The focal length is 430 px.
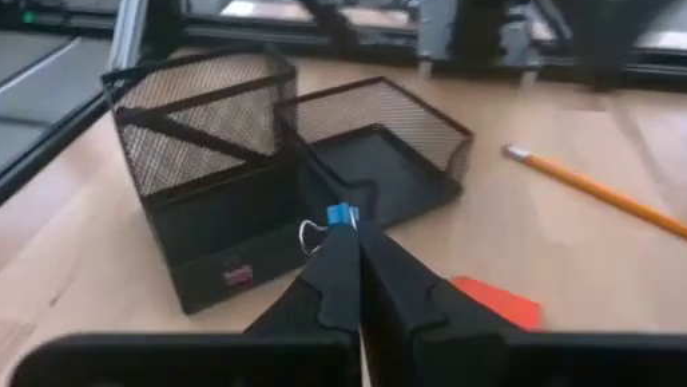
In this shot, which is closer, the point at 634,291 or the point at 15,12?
the point at 634,291

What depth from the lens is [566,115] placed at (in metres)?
0.419

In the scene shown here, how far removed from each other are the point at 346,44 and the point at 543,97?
21.3cm

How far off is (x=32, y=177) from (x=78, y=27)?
0.281 meters

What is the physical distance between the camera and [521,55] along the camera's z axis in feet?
1.517

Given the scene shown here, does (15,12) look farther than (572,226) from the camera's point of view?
Yes

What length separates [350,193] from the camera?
0.258m

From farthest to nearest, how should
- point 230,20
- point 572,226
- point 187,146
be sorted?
point 230,20
point 572,226
point 187,146

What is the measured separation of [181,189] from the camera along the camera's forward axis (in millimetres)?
277

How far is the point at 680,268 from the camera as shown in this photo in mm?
281

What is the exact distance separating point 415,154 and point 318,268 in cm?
27.5

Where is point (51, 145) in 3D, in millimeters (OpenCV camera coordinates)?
(-244, -40, 342)

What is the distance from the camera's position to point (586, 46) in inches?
4.64

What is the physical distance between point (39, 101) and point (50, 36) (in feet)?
5.882

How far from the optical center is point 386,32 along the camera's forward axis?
0.502 metres

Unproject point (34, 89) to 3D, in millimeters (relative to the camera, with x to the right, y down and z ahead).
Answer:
(-1545, -519, 2029)

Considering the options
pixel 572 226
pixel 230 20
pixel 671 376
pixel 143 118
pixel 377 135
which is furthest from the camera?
pixel 230 20

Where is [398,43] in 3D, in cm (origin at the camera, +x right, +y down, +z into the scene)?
(6.0, -16.5, 47.7)

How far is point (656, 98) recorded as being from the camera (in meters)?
0.451

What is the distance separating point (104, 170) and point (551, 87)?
1.428ft

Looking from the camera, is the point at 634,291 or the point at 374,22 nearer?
the point at 634,291

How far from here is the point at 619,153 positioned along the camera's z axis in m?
0.374

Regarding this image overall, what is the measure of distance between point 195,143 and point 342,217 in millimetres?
175
